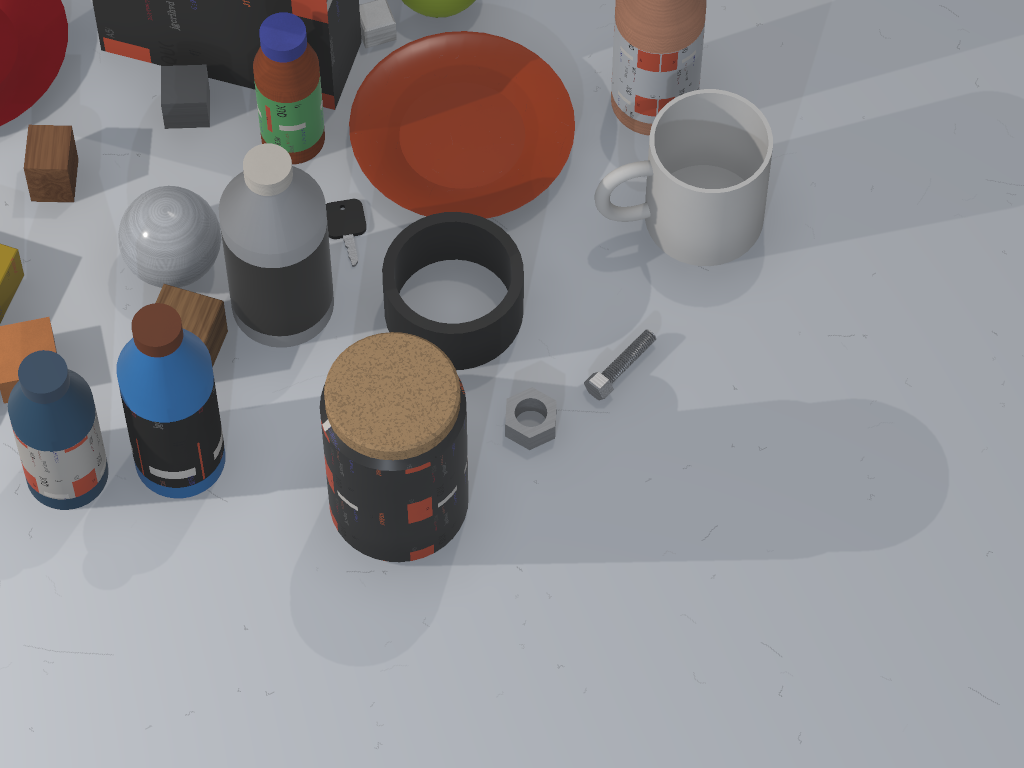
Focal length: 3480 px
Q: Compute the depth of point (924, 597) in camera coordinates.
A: 218 centimeters
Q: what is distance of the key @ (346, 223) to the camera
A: 231 centimeters
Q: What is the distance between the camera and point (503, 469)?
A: 222 centimeters
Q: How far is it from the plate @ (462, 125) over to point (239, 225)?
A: 24 centimeters
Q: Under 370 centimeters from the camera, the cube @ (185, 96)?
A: yes
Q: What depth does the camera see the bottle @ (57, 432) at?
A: 212 centimeters
